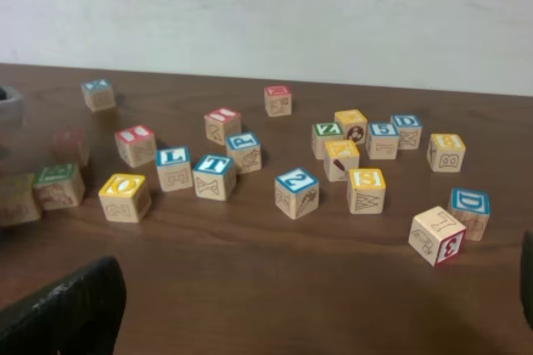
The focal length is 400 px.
What would you say the width of the block near (436, 240) is? Give it in cm.
Answer: 4.5 cm
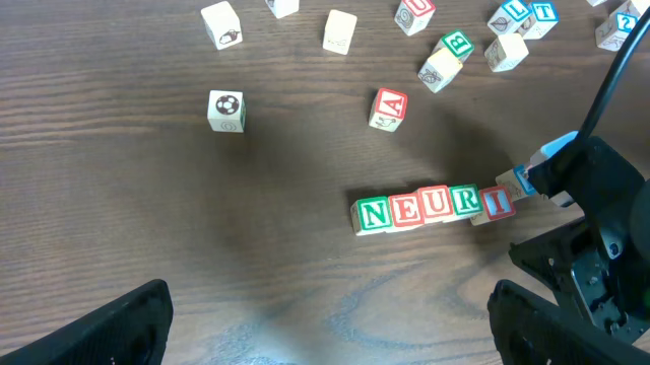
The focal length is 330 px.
What would you say the width of the cube near (226, 106) is? Give it in cm.
Answer: 3.3 cm
